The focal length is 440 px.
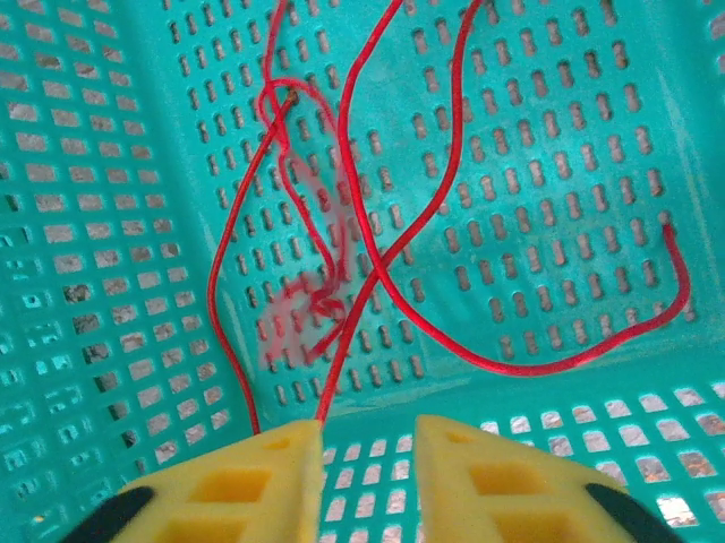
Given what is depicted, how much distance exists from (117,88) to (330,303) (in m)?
0.12

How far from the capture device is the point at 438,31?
0.536 ft

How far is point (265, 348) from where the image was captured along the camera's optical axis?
195 millimetres

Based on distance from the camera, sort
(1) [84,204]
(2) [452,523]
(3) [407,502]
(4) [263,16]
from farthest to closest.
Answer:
(4) [263,16], (1) [84,204], (3) [407,502], (2) [452,523]

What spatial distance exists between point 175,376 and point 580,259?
0.521 ft

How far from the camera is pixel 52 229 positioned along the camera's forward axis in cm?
14.7

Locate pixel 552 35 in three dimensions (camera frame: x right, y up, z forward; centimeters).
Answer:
(6.6, 8.3, 15.4)

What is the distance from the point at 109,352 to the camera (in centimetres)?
15.4

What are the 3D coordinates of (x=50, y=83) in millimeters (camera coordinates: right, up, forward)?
(-112, 68, 156)

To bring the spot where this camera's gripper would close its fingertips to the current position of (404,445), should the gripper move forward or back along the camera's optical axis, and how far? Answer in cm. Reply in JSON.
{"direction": "forward", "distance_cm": 7.0}

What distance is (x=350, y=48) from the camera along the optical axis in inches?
6.78

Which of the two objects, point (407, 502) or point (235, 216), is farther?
point (235, 216)

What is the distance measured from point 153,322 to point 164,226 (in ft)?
0.14

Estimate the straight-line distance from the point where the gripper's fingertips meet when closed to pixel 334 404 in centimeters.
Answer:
10.0

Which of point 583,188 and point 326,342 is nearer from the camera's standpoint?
point 583,188

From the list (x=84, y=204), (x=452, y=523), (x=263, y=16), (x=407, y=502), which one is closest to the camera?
(x=452, y=523)

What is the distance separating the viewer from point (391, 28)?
0.17 meters

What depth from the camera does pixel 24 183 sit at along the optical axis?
14.1cm

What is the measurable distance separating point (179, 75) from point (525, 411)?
19.7 cm

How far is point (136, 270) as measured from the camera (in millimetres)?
168

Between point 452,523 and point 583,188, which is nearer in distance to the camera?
point 452,523

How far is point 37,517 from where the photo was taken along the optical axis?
0.12m

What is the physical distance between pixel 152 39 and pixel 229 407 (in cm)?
16.4

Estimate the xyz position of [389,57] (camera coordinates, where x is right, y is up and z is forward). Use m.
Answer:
(0.010, 0.083, 0.169)

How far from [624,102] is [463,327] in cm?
9.7

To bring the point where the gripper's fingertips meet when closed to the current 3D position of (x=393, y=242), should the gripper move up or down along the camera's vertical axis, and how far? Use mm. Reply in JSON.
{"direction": "up", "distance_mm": 47}

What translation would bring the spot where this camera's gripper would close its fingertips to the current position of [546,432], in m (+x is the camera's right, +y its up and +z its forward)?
(0.060, -0.018, 0.054)
